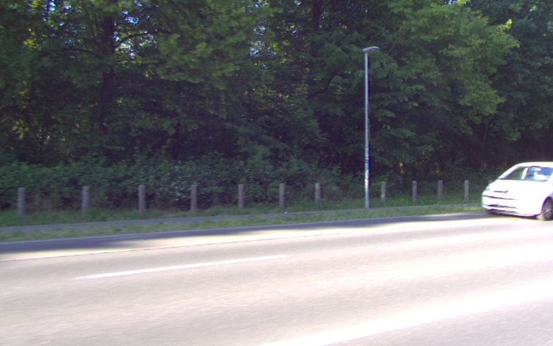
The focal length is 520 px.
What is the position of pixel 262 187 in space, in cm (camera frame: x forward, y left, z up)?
(1762, 51, -48)

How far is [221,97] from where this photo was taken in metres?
16.5

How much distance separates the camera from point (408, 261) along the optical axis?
7.64m

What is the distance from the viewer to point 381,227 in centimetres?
1101

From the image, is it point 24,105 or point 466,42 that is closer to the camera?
point 24,105

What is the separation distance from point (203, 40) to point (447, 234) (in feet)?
26.8

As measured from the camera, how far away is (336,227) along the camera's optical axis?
35.3ft

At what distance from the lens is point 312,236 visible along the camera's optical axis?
9.71 m

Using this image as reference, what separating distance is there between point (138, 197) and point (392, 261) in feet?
28.7

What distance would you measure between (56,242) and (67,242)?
177 mm

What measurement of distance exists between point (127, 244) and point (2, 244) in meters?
1.96

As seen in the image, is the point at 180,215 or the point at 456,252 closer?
the point at 456,252

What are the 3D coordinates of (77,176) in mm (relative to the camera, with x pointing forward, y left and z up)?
(14077, 5624, -85)

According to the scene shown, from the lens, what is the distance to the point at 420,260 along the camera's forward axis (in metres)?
7.61

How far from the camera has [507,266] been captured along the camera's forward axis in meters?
7.52

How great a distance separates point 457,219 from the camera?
1260cm

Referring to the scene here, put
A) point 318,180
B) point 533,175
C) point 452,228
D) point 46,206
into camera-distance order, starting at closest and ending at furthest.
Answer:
1. point 452,228
2. point 46,206
3. point 533,175
4. point 318,180

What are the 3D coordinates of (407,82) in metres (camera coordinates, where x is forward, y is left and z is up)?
(20.48, -4.96, 3.35)

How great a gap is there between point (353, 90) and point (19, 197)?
1480cm

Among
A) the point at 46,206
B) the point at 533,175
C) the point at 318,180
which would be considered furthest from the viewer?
the point at 318,180

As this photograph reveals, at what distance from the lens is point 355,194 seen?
19603mm

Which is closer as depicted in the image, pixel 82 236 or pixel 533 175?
pixel 82 236

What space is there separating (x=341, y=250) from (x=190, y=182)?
7967 mm
